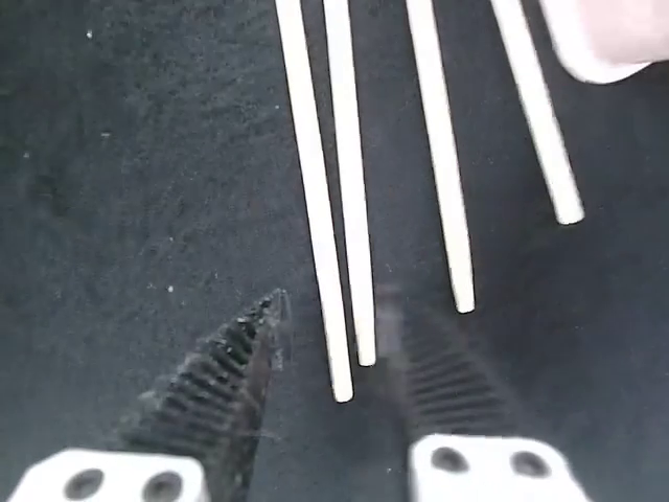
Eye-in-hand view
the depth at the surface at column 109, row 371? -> Depth: 147 mm.
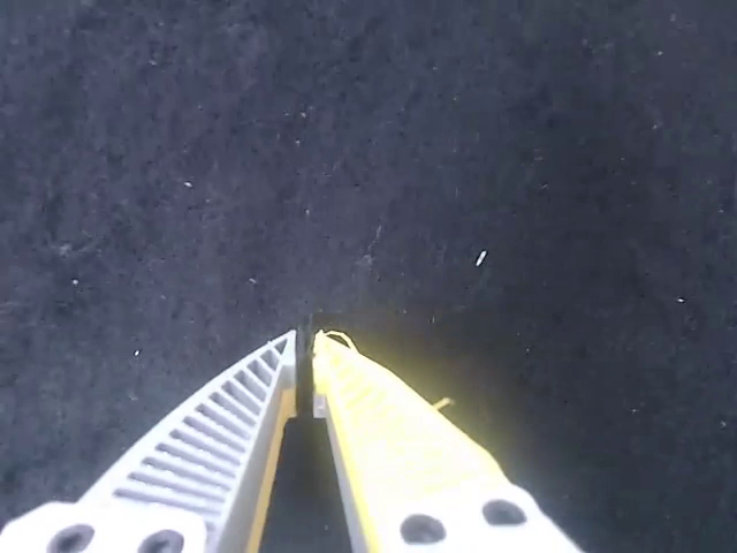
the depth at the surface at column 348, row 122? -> Depth: 137 mm.
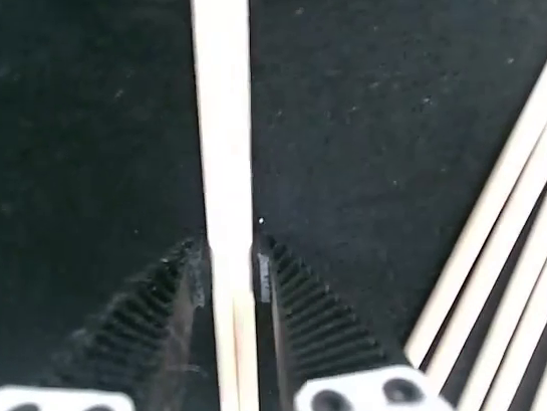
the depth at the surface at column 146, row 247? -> Depth: 117 mm.
